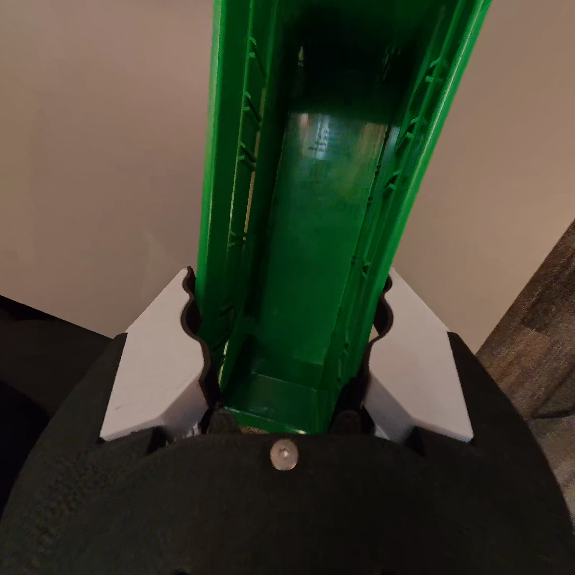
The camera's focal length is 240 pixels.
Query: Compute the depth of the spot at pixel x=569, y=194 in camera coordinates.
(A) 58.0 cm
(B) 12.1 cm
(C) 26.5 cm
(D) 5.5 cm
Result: C
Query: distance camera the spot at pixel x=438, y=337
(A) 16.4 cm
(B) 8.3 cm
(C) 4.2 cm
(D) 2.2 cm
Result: B
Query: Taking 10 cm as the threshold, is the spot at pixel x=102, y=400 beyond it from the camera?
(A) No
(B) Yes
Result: A
